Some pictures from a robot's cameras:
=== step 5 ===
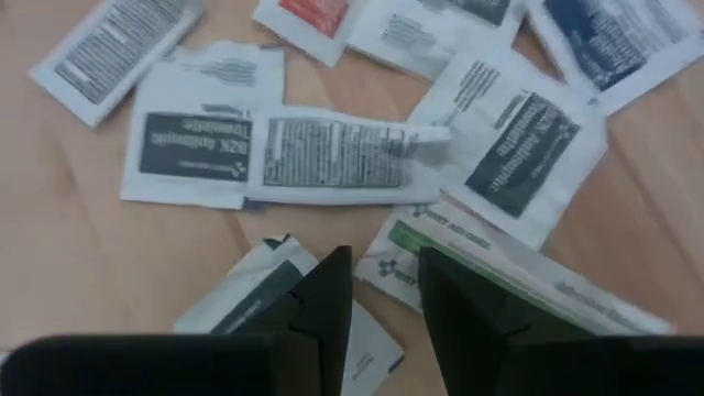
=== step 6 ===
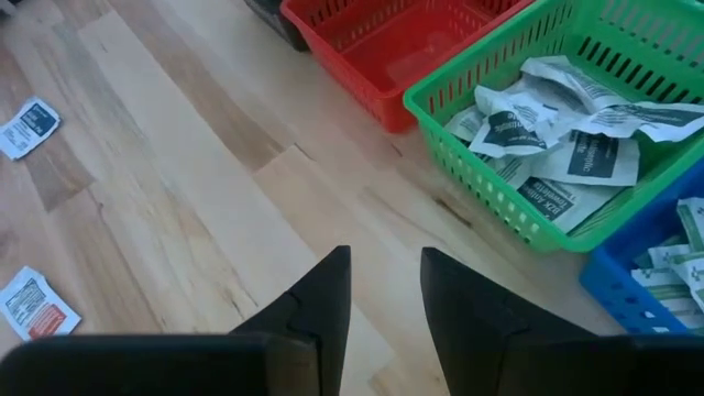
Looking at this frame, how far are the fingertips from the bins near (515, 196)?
3.1in, roughly.
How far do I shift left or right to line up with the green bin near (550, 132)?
I'd say 3.8in right.
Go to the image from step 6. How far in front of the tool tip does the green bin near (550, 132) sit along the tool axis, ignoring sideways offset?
About 3.7in, forward only.
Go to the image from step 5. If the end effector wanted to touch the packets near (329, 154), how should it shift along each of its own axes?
Travel 0.7in left, 1.2in up and 0.6in forward.
